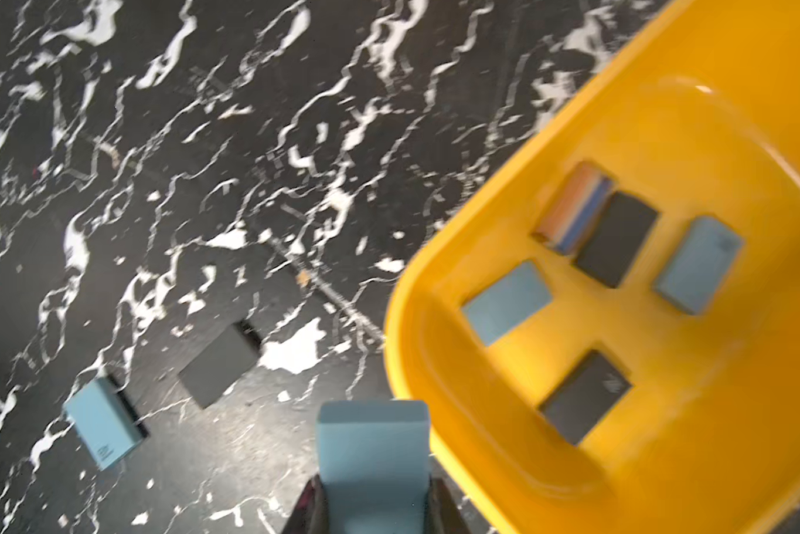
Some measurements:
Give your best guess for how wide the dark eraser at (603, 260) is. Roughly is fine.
1 inch

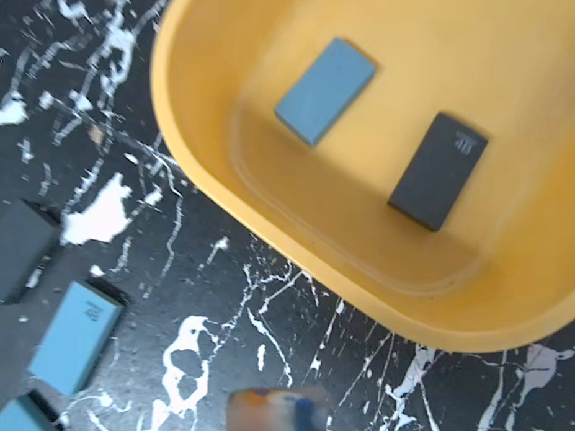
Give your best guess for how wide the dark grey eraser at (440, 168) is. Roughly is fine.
1 inch

